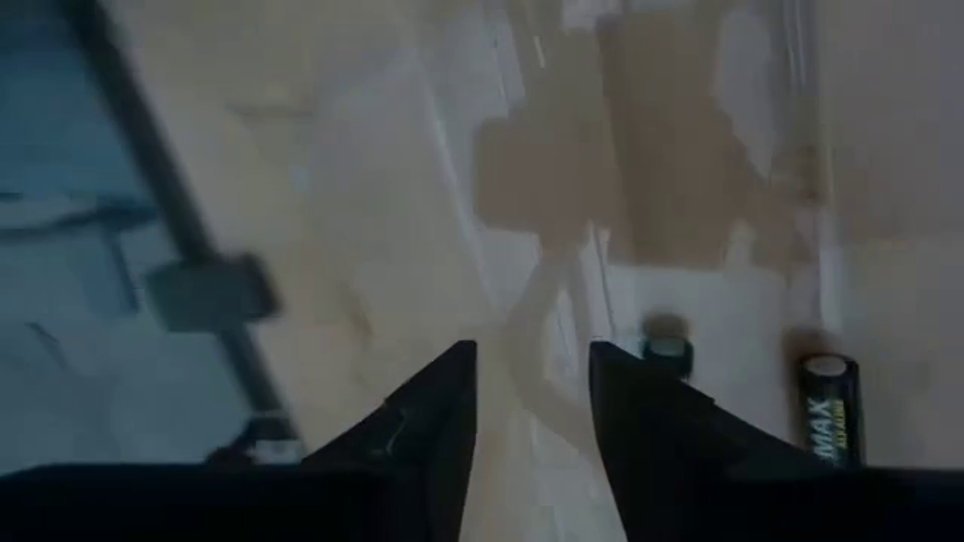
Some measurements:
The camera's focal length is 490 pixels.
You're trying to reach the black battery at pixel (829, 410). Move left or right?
right
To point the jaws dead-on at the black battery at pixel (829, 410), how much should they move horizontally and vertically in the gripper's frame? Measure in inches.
You'd move 3.1 inches to the right and 0.9 inches down.
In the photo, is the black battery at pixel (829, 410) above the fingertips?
No.
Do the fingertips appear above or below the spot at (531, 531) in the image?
The fingertips appear above the spot at (531, 531) in the image.
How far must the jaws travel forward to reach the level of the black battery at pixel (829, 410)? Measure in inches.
0.4 inches more.
